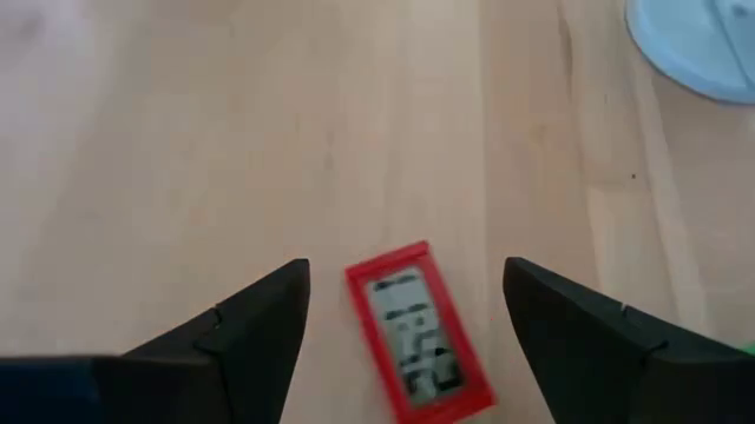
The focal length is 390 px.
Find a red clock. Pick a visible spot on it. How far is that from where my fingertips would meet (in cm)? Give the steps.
Where the fingertips would meet: at (413, 276), depth ≈ 10.9 cm
Red clock: at (439, 390), depth ≈ 13.9 cm
Ahead = object depth − fingertip depth = 13.9 − 10.9 = 3.0 cm
Right of the fingertips ≈ 1.3 cm
Down from the fingertips ≈ 4.7 cm
Straight-line distance = √(ahead² + right² + down²) = √(3.0² + 1.3² + 4.7²) = 5.7 cm
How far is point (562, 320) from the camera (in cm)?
7.9
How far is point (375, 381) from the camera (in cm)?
14.3
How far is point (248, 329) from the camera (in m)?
0.07
